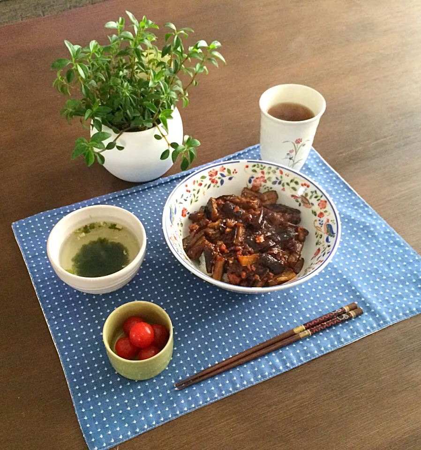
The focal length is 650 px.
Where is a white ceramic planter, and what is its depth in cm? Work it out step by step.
Location: (141, 152)
Endpoints: (106, 168), (182, 132)
Apparent size = sqrt((182 - 106)**2 + (168 - 132)**2) = 84 px
Physical size ~ 10.4 cm
Depth = focal length * physical size / apparent size = 650 * 10.4 / 84 = 80.5 cm
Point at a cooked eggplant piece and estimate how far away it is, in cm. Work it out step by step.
Location: (242, 201)
Endpoints: (218, 197), (259, 205)
Apparent size = sqrt((259 - 218)**2 + (205 - 197)**2) = 42 px
Physical size ~ 5.1 cm
Depth = focal length * physical size / apparent size = 650 * 5.1 / 42 = 78.9 cm
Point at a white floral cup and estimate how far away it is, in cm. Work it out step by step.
Location: (287, 132)
Endpoints: (281, 163), (297, 84)
Apparent size = sqrt((297 - 281)**2 + (163 - 84)**2) = 81 px
Physical size ~ 10.2 cm
Depth = focal length * physical size / apparent size = 650 * 10.2 / 81 = 81.9 cm
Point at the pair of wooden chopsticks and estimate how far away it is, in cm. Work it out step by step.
Location: (275, 343)
Endpoints: (175, 387), (361, 308)
Apparent size = sqrt((361 - 175)**2 + (387 - 308)**2) = 202 px
Physical size ~ 21.8 cm
Depth = focal length * physical size / apparent size = 650 * 21.8 / 202 = 70.1 cm
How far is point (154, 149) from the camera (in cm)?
80.0
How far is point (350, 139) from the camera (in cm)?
91.4
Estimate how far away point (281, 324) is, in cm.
72.2
